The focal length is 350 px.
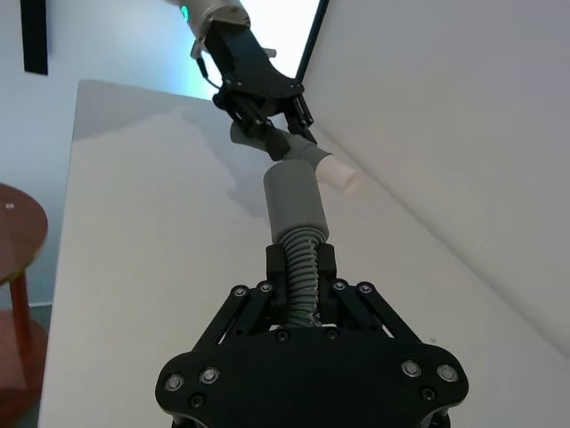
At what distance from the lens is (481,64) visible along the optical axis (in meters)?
0.524

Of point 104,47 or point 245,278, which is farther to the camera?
point 104,47

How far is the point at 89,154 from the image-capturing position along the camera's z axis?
0.487 meters

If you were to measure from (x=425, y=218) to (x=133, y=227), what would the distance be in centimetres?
48.2

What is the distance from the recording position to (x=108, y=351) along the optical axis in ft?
0.851

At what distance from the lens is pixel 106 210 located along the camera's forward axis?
0.401m

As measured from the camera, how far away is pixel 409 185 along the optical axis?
663mm

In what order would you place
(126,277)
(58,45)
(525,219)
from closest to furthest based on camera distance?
(126,277) → (525,219) → (58,45)

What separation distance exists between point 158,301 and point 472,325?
339mm

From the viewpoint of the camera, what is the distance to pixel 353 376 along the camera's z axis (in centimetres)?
10.4

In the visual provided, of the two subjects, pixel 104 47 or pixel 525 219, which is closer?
pixel 525 219

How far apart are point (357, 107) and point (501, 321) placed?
21.43 inches

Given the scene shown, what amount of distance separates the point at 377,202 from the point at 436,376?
0.496 m

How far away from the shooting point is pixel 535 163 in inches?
17.90

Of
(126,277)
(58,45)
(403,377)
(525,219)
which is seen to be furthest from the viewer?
(58,45)

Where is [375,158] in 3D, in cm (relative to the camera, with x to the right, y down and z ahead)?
(19.0, -11.9, 74.9)

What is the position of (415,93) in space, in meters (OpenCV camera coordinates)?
(0.237, -0.223, 0.642)

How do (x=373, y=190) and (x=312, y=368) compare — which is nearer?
(x=312, y=368)

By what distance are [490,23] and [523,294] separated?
0.395 metres

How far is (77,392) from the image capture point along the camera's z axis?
0.228 m

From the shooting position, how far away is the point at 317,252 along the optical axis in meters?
0.166

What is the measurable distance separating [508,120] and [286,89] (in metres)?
0.356

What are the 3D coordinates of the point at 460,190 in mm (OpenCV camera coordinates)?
(280, -38, 561)
